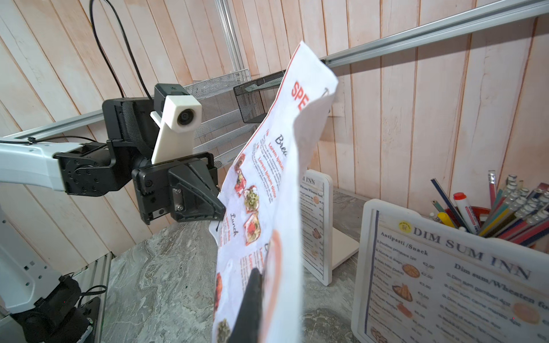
deeper of the spot at (475, 271) and the spot at (118, 119) = The spot at (118, 119).
distance between the spot at (251, 56) and the spot at (431, 286) = 32 inches.
camera-nearest of the spot at (251, 56) and the spot at (431, 286) = The spot at (431, 286).
the spot at (460, 327) depth value = 8 inches.
the spot at (413, 232) distance from lens = 8 inches.
sensor-to-spot at (122, 214) distance = 28 inches.
